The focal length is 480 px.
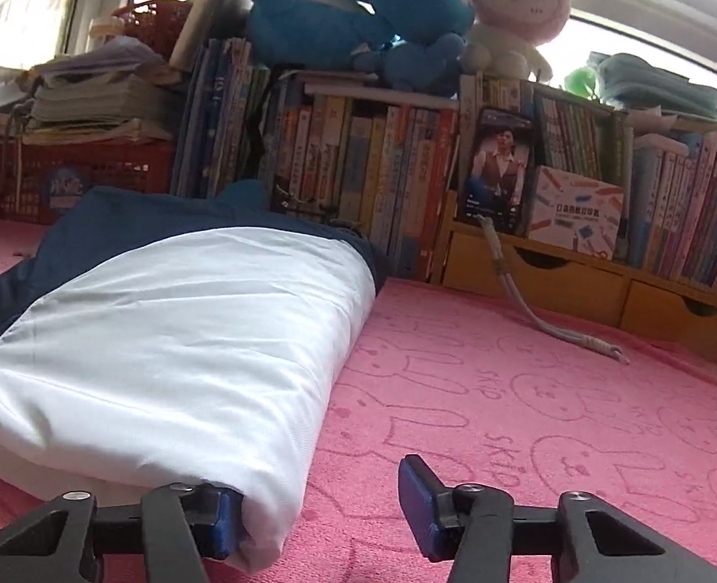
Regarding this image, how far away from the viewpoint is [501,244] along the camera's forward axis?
0.578 meters

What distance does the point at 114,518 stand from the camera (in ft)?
0.254

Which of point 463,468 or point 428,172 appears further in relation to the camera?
point 428,172

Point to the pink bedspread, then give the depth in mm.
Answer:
(548, 423), 288 mm

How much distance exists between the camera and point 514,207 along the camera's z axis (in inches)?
23.72

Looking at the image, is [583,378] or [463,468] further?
[583,378]

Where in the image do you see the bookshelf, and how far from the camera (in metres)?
(385, 163), 0.631 metres

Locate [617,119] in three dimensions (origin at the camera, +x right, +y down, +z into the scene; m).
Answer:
(0.361, -0.250, 0.587)

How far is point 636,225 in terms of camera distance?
574 millimetres

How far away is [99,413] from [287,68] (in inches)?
23.14

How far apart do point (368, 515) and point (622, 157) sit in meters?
0.617

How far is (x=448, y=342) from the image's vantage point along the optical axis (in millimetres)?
416

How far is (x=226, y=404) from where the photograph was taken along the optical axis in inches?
5.40

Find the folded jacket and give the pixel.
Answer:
(163, 345)

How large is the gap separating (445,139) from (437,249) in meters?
0.139

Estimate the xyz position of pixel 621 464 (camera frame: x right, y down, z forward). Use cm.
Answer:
(15.9, 9.8, 24.8)

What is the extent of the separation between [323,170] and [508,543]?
1.986 feet

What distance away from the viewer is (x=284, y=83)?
0.606 meters

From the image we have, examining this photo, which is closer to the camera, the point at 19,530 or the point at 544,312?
the point at 19,530

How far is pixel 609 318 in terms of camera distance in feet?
1.853
